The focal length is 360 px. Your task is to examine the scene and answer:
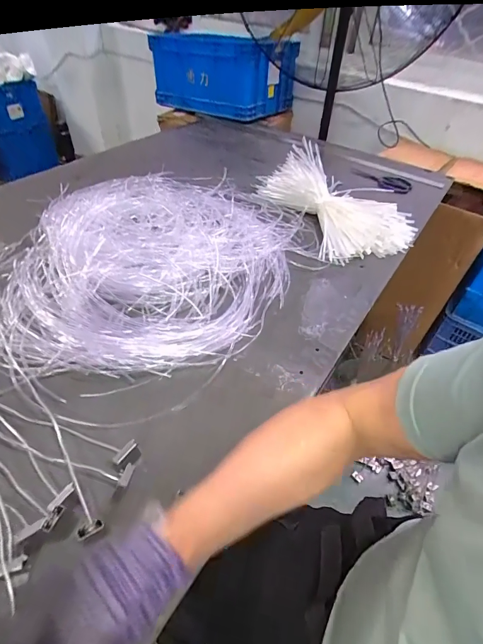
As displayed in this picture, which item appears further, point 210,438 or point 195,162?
point 195,162

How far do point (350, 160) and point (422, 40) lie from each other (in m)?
0.341

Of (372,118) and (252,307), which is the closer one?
(252,307)

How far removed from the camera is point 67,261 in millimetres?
665

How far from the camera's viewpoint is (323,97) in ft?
4.447

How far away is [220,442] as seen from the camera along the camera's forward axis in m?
0.512

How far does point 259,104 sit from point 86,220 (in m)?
1.080

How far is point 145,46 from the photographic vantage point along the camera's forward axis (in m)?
1.654

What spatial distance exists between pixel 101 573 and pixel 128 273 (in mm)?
534

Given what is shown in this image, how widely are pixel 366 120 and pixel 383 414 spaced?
5.152ft

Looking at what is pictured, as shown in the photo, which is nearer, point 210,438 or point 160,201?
point 210,438

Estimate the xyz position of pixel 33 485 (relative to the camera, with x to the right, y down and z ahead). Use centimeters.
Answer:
(-26.1, 20.5, 44.8)

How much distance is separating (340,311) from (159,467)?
0.439m

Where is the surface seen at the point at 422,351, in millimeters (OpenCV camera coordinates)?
(744, 120, 1465)

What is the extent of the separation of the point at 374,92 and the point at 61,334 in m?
1.349

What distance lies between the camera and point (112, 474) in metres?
0.454

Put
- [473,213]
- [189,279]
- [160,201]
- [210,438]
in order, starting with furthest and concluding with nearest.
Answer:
1. [473,213]
2. [160,201]
3. [189,279]
4. [210,438]

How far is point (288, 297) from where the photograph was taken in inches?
28.08

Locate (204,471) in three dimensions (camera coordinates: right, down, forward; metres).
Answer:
(-0.049, 0.199, 0.474)

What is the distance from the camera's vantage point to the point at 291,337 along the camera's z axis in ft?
2.146

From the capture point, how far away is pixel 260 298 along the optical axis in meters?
0.715

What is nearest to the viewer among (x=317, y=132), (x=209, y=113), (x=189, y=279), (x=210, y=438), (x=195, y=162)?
(x=210, y=438)

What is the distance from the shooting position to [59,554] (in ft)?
1.375
